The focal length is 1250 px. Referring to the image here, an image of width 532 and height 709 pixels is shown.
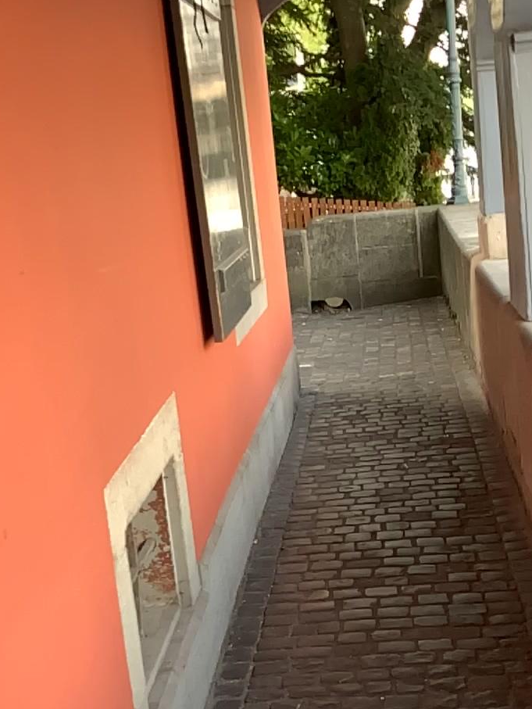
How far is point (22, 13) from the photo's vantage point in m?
2.24

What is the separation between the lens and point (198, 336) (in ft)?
12.7

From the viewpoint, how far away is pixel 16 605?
1.85 meters

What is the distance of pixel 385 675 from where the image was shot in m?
3.27

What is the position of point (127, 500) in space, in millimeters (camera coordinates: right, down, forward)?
(-303, 320, 2725)

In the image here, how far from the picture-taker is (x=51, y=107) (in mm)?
2386

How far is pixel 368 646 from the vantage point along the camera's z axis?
3472mm

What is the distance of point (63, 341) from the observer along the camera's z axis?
7.61ft

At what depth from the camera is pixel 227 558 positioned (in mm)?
4285

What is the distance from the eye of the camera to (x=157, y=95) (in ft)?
11.4
